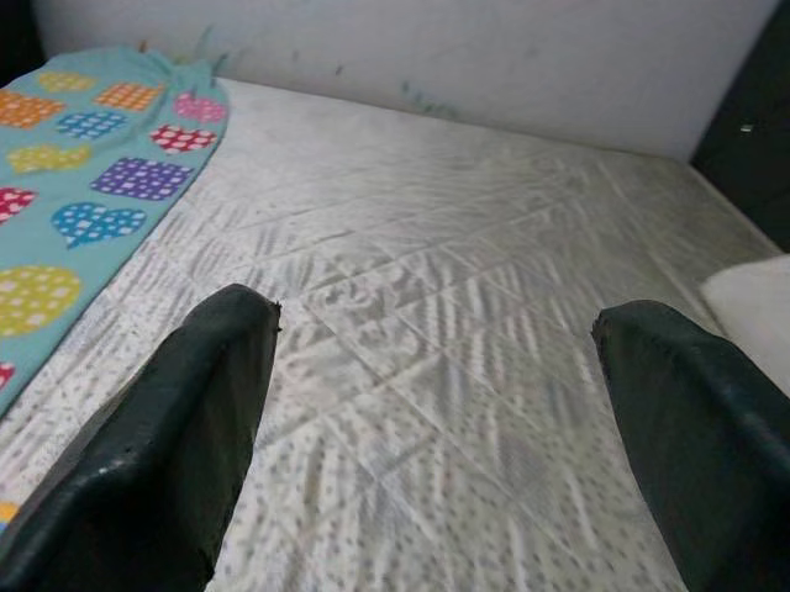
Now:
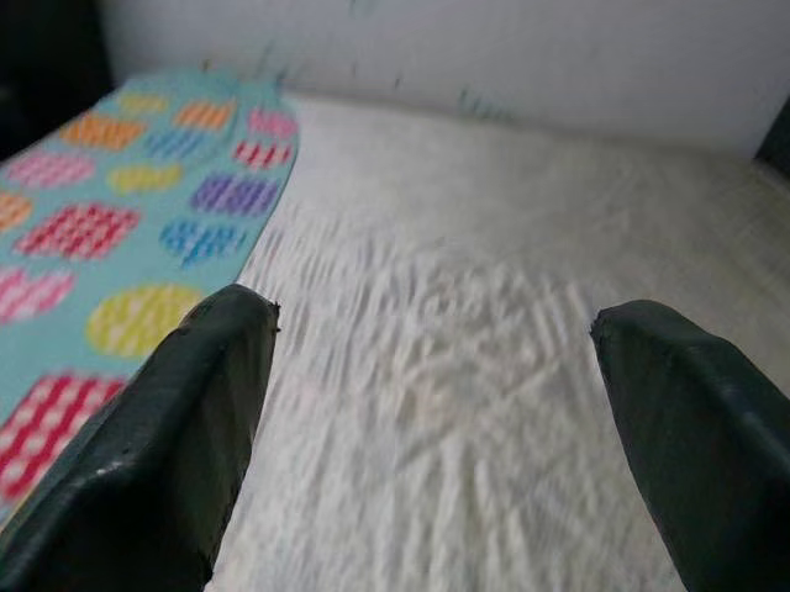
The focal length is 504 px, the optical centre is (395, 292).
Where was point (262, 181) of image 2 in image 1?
[177, 166]
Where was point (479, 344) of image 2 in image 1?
[362, 334]
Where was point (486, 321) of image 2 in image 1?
[378, 311]
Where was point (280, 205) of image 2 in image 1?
[190, 190]
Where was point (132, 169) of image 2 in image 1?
[39, 148]
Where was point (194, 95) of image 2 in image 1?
[124, 76]
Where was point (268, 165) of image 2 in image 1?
[188, 150]
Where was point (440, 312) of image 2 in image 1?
[328, 303]
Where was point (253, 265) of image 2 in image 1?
[147, 249]
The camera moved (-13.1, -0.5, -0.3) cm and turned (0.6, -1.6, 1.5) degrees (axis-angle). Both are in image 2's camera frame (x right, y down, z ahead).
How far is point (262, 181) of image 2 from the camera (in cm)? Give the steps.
Same point in image 1: (177, 166)
Lens distortion: small
Corrected for the turn = (177, 166) rotated by (-0.6, 1.6, -1.5) degrees = (191, 179)
Parallax in x = 191 − 262 = -71 px
Pixels from centre = 191 − 395 = -204 px
Depth = (focal length × move right − pixels from centre × move ahead) / parallax = (504 × (-13.1) − (-204) × (-0.3)) / (-71) = (-6602.4 − 61.2) / (-71) = -6663.6 / (-71) = 93.9 cm
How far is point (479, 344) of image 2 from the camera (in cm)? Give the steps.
Same point in image 1: (362, 334)
Lens distortion: small
Corrected for the turn = (362, 334) rotated by (-0.6, 1.6, -1.5) degrees = (377, 340)
Parallax in x = 377 − 479 = -102 px
Pixels from centre = 377 − 395 = -18 px
Depth = (focal length × move right − pixels from centre × move ahead) / parallax = (504 × (-13.1) − (-18) × (-0.3)) / (-102) = (-6602.4 − 5.4) / (-102) = -6607.8 / (-102) = 64.8 cm
